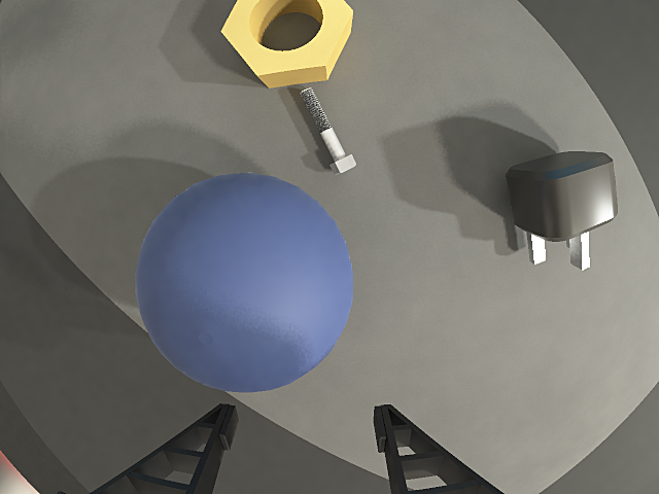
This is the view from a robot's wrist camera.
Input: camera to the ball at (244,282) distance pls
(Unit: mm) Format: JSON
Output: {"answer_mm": 65}
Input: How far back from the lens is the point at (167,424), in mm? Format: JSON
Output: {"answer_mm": 162}
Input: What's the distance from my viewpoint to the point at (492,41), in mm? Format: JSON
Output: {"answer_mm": 103}
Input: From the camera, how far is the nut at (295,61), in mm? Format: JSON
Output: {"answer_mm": 91}
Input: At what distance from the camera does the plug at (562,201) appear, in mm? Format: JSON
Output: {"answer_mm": 87}
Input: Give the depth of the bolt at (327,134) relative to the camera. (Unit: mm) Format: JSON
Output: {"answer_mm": 110}
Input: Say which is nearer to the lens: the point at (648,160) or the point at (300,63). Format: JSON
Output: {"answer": "point at (300,63)"}
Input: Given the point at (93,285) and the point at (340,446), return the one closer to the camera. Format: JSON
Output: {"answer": "point at (93,285)"}
